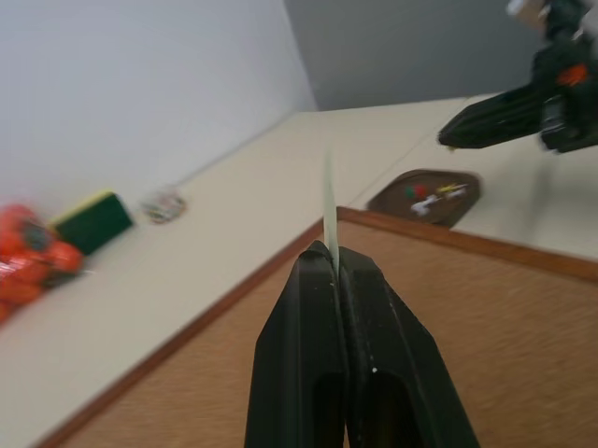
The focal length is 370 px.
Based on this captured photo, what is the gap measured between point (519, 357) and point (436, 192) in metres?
0.200

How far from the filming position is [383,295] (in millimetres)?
71

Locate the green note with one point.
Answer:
[329, 201]

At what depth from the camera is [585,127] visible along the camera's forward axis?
0.703 ft

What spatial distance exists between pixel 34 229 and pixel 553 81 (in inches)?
23.18

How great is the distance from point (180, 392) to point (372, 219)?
21.2cm

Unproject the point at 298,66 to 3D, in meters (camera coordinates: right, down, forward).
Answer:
(0.001, -0.376, 0.855)

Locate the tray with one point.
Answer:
(466,187)

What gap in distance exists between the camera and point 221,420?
8.24 inches

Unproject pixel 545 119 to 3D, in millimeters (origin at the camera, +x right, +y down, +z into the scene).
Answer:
(154, -68, 226)

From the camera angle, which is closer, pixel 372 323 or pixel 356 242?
pixel 372 323

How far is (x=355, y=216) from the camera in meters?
0.360

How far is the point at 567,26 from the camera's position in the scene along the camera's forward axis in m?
0.221

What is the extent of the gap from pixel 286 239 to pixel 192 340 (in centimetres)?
14.1

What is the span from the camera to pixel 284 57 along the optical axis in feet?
2.723

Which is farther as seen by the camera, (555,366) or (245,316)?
(245,316)

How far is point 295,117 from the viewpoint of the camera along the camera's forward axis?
0.867m

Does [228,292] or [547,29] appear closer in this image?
[547,29]

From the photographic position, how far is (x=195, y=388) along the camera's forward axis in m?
0.239
